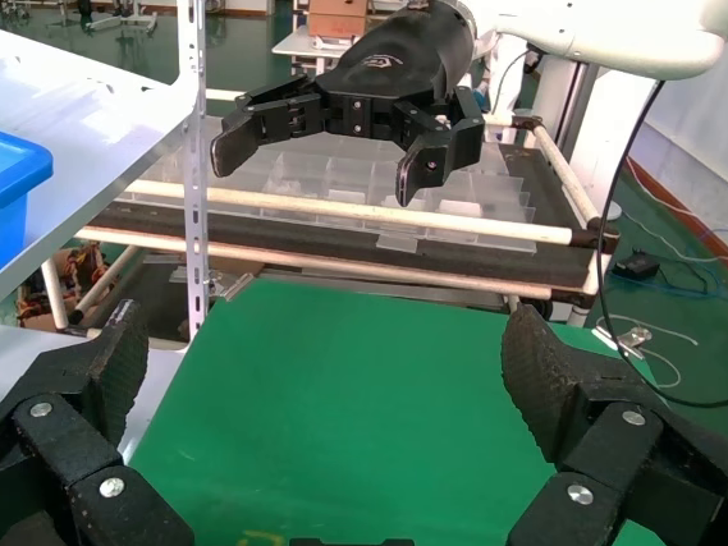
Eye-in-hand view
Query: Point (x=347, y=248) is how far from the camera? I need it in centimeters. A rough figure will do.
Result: The camera is separated from point (x=347, y=248) by 104 centimeters.
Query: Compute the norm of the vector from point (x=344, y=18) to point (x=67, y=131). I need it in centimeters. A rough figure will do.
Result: Point (x=67, y=131) lies at a distance from point (x=344, y=18) of about 302 centimeters.
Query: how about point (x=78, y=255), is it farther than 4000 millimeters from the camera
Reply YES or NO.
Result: NO
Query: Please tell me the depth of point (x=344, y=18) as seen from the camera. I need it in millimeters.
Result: From the lens, point (x=344, y=18) is about 3189 millimeters away.
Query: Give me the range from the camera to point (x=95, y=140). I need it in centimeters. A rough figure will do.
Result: Measured from the camera, point (x=95, y=140) is 47 centimeters away.
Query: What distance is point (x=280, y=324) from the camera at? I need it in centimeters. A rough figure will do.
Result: The range from the camera to point (x=280, y=324) is 76 centimeters.
